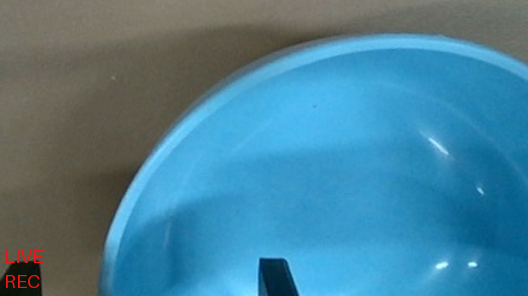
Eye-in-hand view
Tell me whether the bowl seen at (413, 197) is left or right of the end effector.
right
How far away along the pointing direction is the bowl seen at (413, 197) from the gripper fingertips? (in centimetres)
~2.8 cm
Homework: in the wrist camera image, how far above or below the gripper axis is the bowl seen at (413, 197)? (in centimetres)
up: 1.7 cm
